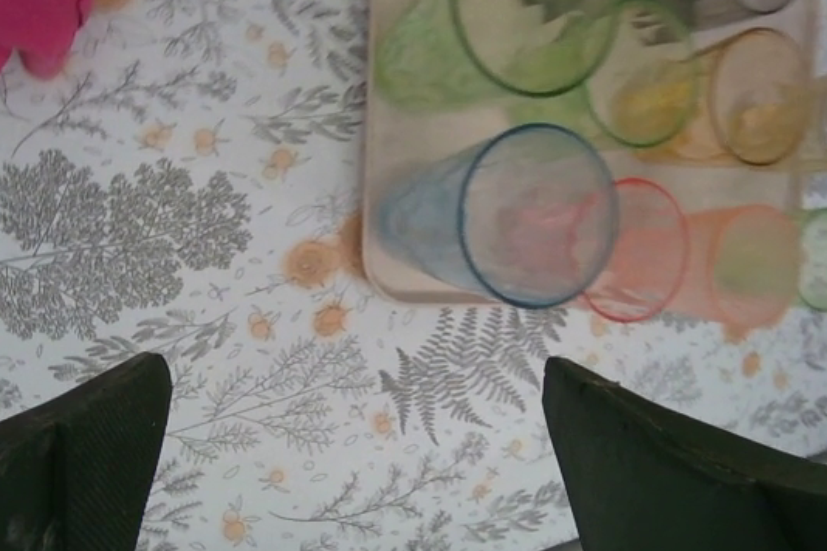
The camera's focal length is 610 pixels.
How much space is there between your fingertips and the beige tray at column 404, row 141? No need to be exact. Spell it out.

eleven inches

